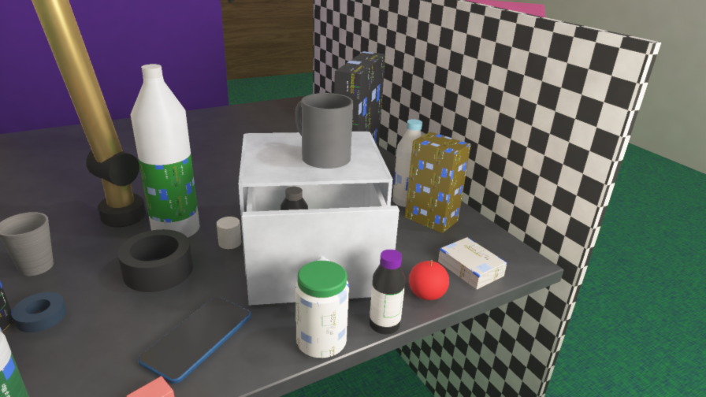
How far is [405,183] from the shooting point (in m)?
1.051

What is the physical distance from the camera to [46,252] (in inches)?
32.44

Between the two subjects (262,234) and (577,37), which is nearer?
(262,234)

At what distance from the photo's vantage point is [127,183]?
3.080ft

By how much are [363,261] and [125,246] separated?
0.396 meters

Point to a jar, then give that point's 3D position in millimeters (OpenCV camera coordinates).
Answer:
[321,308], at (-40, 141, 646)

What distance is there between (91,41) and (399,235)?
1169 millimetres

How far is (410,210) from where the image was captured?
3.355 ft

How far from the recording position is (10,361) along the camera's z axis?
1.756 feet

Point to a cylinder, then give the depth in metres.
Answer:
(228,232), 0.897 metres

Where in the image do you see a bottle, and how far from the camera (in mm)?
(165, 155), 850 mm

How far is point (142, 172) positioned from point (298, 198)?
276 mm

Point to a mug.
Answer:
(325,129)

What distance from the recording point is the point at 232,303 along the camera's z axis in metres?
0.774

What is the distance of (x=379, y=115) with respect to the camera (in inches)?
46.87

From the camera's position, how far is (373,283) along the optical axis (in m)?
0.715

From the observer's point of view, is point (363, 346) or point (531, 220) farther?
point (531, 220)

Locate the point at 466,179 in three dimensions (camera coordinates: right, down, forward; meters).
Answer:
(0.256, -0.042, 1.138)

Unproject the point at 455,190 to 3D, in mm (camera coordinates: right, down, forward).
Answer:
(196, -16, 967)

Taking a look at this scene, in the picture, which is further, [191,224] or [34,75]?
[34,75]

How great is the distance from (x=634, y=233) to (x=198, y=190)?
79.89 inches
